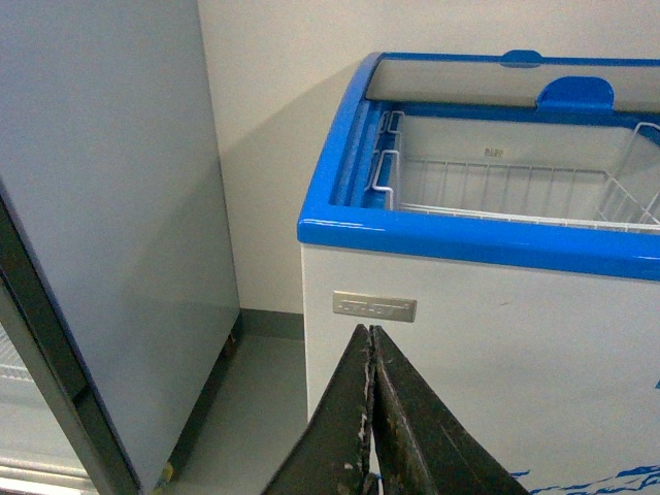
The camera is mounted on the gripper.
Of pixel (354, 224) and pixel (531, 421), is the latter farther from the camera? Return a boolean. True
How far does the camera sit from pixel (22, 121) (m)? About 0.441 m
From the camera, how far is pixel (632, 197) (m)? About 0.667 m
What is the distance between the camera and pixel (54, 331) (m)? About 0.512 m
how much deeper in the frame is pixel (359, 71) than pixel (573, 377)
(in m) About 0.233 m
Distance of pixel (573, 377) relative to pixel (632, 197) (m)? About 0.460 m
